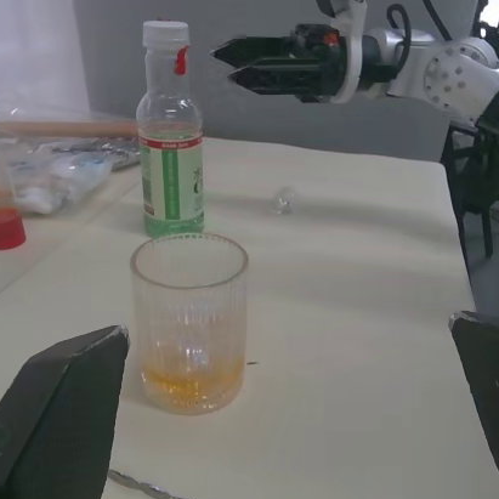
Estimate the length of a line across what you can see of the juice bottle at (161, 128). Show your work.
Real size ≈ 5.8 cm
Opposite edges: (137, 129), (201, 127)
Size in the image = √((201 - 137)² + (129 - 127)²) = 64 px
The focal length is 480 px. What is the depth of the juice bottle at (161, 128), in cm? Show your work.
Distance = focal length × real size / size in the image = 480 × 5.8 / 64 = 43.5 cm
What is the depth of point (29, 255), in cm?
45.4
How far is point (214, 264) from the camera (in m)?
0.306
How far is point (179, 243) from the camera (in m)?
0.301
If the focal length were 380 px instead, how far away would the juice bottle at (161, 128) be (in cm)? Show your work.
Distance = focal length × real size / size in the image = 380 × 5.8 / 64 = 34.4 cm
